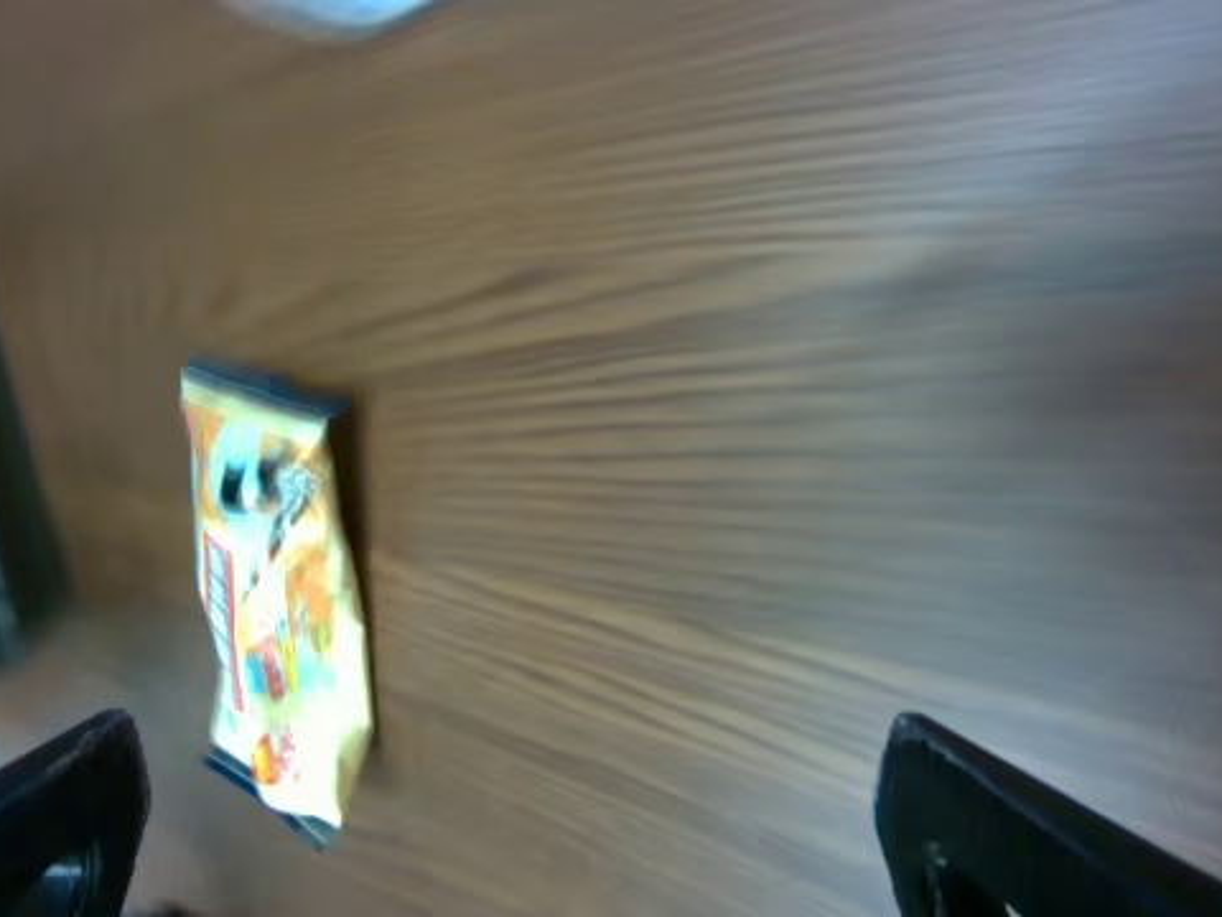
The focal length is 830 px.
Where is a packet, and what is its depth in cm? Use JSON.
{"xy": [291, 727], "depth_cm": 39.7}
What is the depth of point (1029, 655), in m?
0.21
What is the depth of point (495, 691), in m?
0.35
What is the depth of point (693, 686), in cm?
28.4
